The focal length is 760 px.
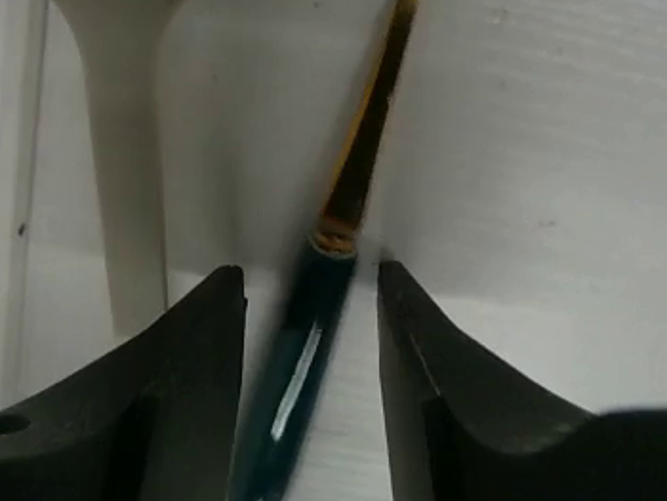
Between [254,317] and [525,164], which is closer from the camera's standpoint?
[525,164]

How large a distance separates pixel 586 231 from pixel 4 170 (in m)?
0.113

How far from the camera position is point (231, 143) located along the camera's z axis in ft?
0.454

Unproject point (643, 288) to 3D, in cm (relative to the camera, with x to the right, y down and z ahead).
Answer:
(6.0, 0.7, 14.7)

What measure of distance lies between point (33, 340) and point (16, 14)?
7.8 cm

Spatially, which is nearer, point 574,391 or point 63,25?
point 63,25

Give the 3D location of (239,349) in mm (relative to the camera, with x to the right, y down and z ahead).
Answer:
(-16, 17, 134)

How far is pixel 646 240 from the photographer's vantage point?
14.1 centimetres

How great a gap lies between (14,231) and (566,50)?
11.4 cm

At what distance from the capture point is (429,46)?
4.85 inches

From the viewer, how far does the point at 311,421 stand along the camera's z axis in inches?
7.05

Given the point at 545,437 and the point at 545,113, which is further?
the point at 545,113

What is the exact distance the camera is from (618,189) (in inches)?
5.31

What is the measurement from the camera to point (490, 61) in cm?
12.4

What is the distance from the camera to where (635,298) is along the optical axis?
148 millimetres

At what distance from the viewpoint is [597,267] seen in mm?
145

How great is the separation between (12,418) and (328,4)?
3.08 inches
